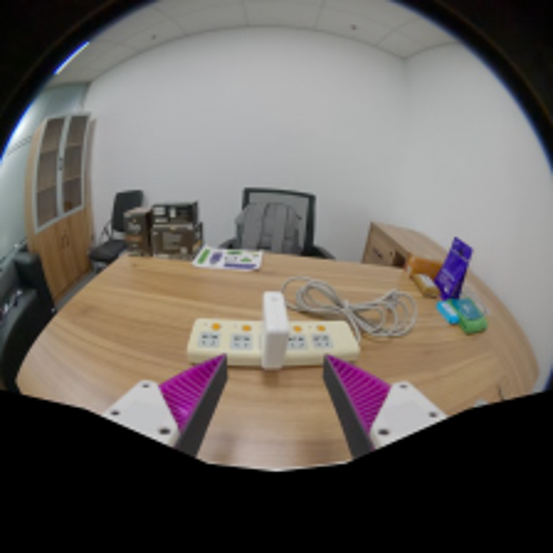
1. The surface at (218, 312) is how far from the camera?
~41.1 centimetres
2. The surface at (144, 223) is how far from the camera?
~52.9 centimetres
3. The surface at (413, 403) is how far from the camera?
~7.1 centimetres
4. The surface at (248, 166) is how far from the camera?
~149.3 centimetres
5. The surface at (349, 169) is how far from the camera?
~148.5 centimetres
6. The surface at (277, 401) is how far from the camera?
~25.6 centimetres
